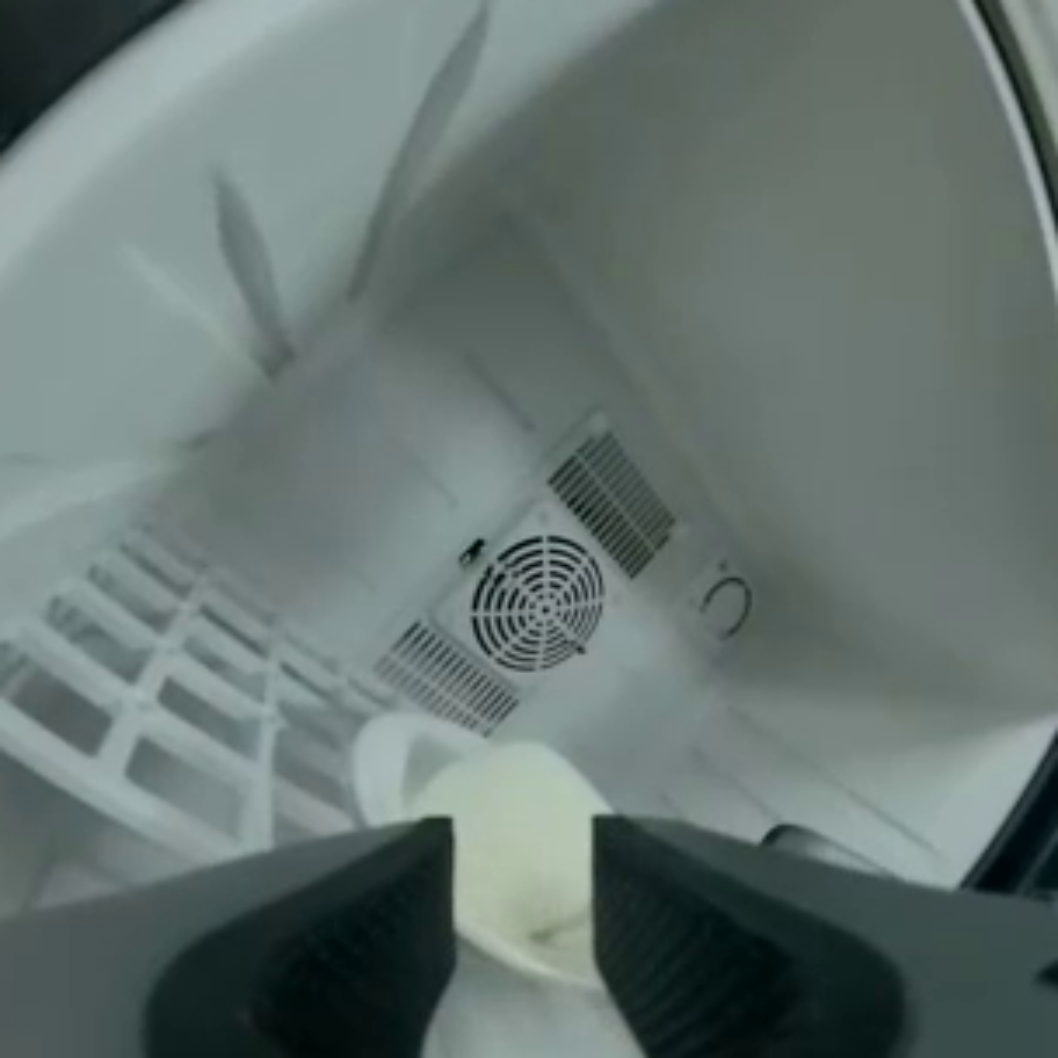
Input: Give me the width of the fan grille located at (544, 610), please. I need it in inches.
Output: roughly 3.2 inches
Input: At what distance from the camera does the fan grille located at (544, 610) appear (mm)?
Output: roughly 289 millimetres
